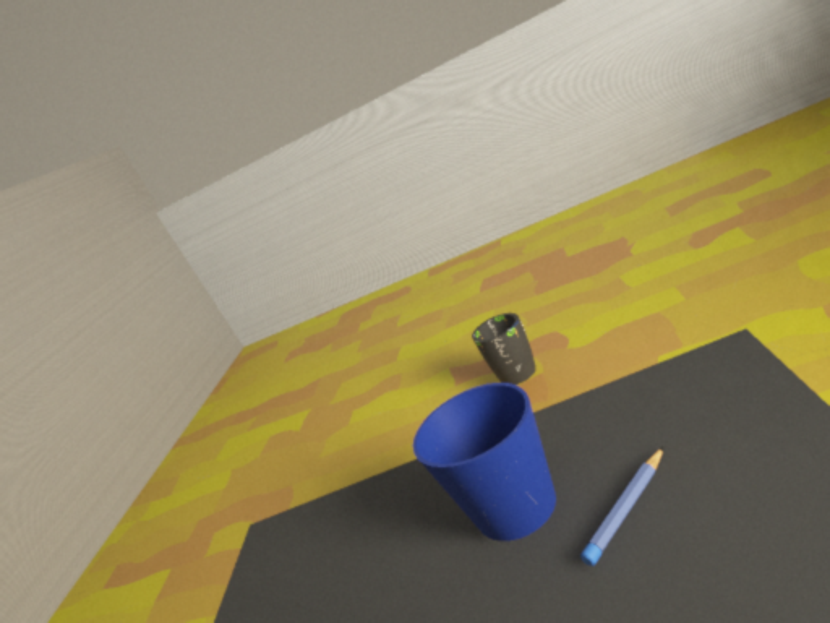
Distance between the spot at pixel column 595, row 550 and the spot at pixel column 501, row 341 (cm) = 24
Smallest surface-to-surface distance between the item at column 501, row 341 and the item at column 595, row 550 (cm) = 19
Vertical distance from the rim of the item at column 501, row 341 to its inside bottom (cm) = 6
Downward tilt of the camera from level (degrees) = 20
